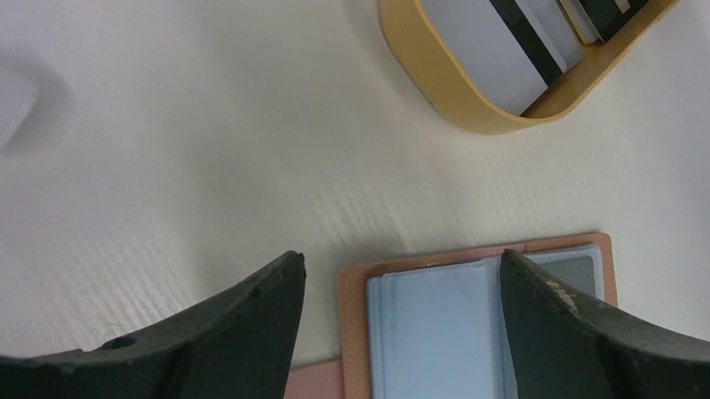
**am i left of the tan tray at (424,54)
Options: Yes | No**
Yes

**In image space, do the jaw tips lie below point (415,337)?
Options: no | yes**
no

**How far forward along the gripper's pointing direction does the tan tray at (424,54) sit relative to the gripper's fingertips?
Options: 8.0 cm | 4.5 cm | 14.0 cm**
8.0 cm

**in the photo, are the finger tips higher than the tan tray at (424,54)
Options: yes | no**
no

